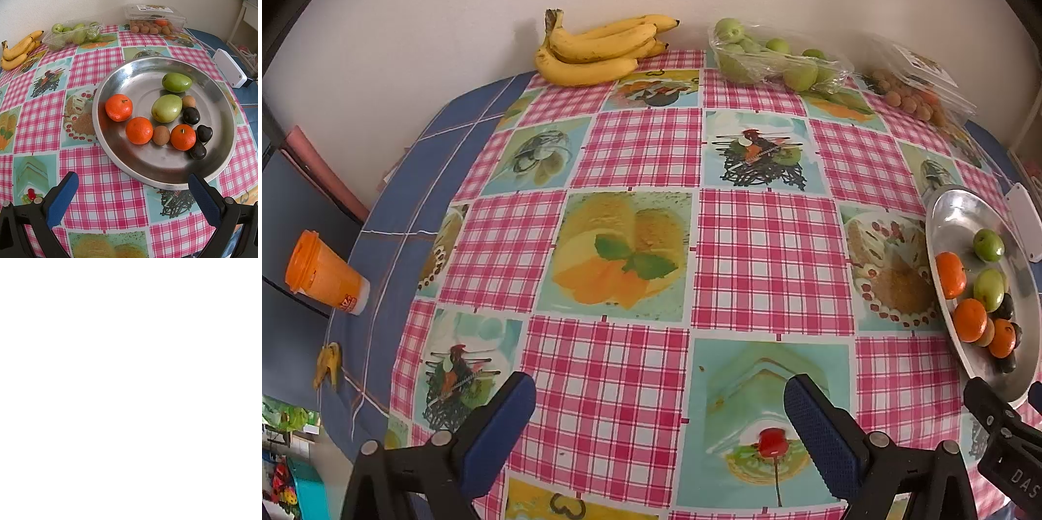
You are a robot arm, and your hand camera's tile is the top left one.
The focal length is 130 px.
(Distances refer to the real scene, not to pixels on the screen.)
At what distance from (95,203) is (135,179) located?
0.070m

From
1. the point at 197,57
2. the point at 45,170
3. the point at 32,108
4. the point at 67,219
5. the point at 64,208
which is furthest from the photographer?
the point at 197,57

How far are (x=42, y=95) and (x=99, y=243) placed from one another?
0.290 m

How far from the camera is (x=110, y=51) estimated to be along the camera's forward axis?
0.898 ft

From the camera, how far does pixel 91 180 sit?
16.2 centimetres

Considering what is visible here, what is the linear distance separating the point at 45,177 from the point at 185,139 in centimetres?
21.1

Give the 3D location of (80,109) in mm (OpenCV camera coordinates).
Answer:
(-83, -34, 210)

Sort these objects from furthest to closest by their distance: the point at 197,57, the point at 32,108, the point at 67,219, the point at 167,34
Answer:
the point at 167,34 → the point at 197,57 → the point at 32,108 → the point at 67,219

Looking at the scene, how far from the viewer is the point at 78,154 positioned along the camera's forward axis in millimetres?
178

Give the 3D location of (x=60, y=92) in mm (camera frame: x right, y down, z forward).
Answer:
(-135, -72, 226)

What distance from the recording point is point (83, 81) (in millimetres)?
235

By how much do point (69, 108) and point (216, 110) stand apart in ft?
0.861

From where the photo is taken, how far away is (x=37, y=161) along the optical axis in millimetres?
172

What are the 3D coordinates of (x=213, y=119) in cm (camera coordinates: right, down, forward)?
(14.7, -1.8, 19.4)

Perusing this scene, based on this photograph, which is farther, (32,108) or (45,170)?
(32,108)

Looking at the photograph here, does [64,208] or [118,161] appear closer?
[64,208]

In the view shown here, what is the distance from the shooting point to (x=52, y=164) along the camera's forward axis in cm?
17.2

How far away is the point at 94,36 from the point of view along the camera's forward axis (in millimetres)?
283

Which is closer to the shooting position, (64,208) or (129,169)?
(64,208)

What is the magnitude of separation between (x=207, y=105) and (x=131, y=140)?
0.516 feet

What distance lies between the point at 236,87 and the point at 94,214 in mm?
393

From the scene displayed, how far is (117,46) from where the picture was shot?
28.0cm

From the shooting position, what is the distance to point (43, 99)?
22.3 centimetres
